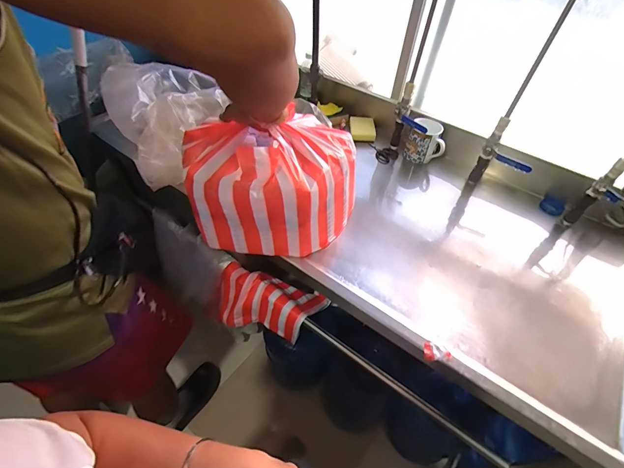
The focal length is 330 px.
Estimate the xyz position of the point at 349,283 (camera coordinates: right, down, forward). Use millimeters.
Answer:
(80, 107, 691)

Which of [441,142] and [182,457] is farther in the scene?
[441,142]

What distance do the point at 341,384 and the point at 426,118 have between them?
105.5 cm

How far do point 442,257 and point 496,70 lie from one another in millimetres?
657

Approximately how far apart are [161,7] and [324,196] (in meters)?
0.38

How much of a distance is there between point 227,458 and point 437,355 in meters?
0.40

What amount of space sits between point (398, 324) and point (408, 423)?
775 mm

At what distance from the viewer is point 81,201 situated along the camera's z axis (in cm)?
49.8

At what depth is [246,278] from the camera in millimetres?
1035

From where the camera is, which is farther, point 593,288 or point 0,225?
point 593,288

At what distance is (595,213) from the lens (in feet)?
2.66

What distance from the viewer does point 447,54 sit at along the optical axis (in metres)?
0.96

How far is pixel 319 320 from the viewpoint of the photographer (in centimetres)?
127.7

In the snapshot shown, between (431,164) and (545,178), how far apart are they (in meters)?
0.31

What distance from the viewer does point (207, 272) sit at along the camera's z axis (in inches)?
44.57

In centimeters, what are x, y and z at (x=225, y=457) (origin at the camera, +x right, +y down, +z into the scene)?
(-9.1, 23.6, 34.2)

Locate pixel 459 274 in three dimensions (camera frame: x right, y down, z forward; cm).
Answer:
(33.3, 9.2, 72.8)

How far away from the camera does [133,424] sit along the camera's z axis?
36.4cm

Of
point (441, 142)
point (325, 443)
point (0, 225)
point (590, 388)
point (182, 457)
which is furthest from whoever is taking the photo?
point (325, 443)

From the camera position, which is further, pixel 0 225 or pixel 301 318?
pixel 301 318

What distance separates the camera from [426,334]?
0.62 m

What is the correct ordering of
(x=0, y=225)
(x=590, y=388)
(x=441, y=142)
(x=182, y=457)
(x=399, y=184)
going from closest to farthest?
1. (x=182, y=457)
2. (x=0, y=225)
3. (x=590, y=388)
4. (x=441, y=142)
5. (x=399, y=184)

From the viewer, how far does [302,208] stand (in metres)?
0.61
